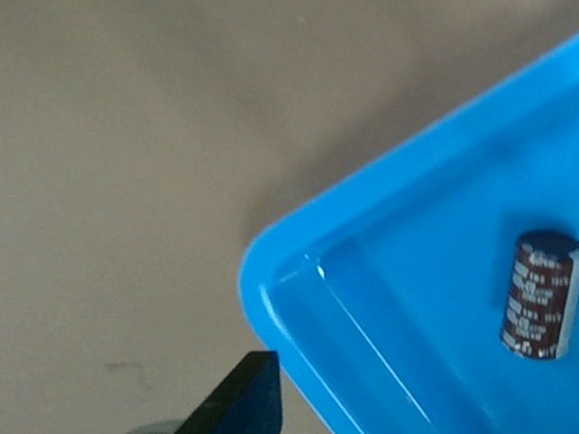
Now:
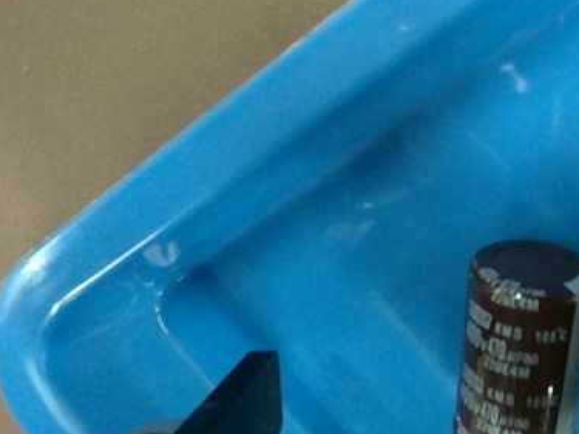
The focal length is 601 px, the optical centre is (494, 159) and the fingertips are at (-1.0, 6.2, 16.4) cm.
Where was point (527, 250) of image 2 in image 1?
[549, 235]
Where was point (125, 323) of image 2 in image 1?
[302, 272]
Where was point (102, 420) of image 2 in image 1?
[299, 329]
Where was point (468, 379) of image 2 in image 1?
[512, 304]
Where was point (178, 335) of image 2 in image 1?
[330, 282]
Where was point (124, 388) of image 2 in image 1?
[307, 312]
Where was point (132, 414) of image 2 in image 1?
[309, 327]
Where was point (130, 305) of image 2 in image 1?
[309, 261]
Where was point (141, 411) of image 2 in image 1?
[318, 329]
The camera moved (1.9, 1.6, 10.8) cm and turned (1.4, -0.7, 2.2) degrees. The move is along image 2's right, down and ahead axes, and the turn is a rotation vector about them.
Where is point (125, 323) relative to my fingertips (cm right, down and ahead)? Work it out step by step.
Match in image 1: (302, 272)
Lens distortion: small
Corrected for the turn = (302, 272) rotated by (-1.4, 0.7, -2.2) degrees = (314, 294)
Parallax in x = 314 - 125 = 189 px
Pixels from centre = 314 - 494 = -180 px
Depth = (focal length * move right - pixels from centre * move ahead) / parallax = (601 * 1.9 - (-180) * 10.8) / 189 = (1141.9 - (-1944)) / 189 = 3085.9 / 189 = 16.3 cm
Right of the camera = (x - centre x) * depth / focal length = (125 - 494) * 16.3 / 601 = -10.0 cm
Down from the camera = (y - centre y) * depth / focal length = (323 - 159) * 16.3 / 601 = 4.4 cm
Offset = (right, down, depth) - fingertips = (-10.0, 4.4, 16.3) - (-1.0, 6.2, 16.4) = (-9.0, -1.8, -0.1) cm
Between the fingers? no
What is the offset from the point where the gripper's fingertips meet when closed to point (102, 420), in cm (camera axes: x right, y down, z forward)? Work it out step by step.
Match in image 1: (299, 329)
Lens distortion: small
Corrected for the turn = (299, 329) rotated by (-1.4, 0.7, -2.2) degrees = (313, 352)
Parallax in x = 313 - 102 = 211 px
Pixels from centre = 313 - 494 = -181 px
Depth = (focal length * move right - pixels from centre * move ahead) / parallax = (601 * 1.9 - (-181) * 10.8) / 211 = (1141.9 - (-1954.8)) / 211 = 3096.7 / 211 = 14.7 cm
Right of the camera = (x - centre x) * depth / focal length = (102 - 494) * 14.7 / 601 = -9.6 cm
Down from the camera = (y - centre y) * depth / focal length = (420 - 159) * 14.7 / 601 = 6.4 cm
Offset = (right, down, depth) - fingertips = (-9.6, 6.4, 14.7) - (-1.0, 6.2, 16.4) = (-8.6, 0.2, -1.7) cm
Between the fingers? no
